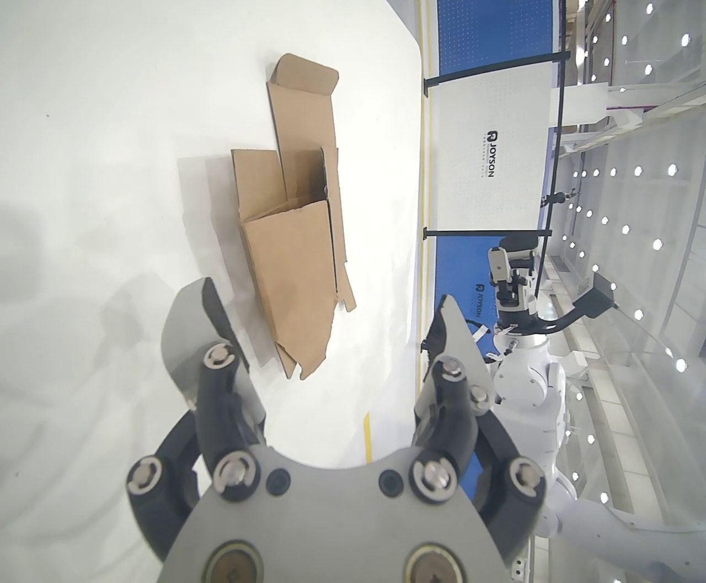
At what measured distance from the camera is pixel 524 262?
382 mm

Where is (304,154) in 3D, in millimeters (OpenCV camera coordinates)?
(-28, -118, 218)

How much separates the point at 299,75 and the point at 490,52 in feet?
9.612

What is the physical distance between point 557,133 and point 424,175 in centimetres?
111.4

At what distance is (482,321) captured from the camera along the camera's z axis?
283.7 cm

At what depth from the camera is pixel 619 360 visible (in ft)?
15.591

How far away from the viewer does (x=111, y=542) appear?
0.126 metres

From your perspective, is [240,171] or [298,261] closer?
[240,171]

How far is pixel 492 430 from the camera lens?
0.254 feet

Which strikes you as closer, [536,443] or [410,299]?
[536,443]

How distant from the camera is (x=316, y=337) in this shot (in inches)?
8.66

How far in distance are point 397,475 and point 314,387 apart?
24.5 cm

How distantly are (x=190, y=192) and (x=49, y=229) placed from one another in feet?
0.218

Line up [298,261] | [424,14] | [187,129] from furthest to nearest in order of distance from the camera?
[424,14] → [298,261] → [187,129]

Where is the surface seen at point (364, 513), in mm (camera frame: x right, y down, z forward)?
(6, 44, 51)

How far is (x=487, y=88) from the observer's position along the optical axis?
2.142 metres

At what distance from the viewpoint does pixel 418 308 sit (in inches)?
123.89

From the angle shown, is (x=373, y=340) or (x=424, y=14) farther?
(x=424, y=14)

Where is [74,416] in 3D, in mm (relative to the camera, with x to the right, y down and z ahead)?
(-119, 54, 110)

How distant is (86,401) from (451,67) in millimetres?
3184

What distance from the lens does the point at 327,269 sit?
215 mm

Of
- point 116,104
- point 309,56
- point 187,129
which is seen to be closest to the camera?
point 116,104

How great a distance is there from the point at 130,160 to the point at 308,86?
15.2cm
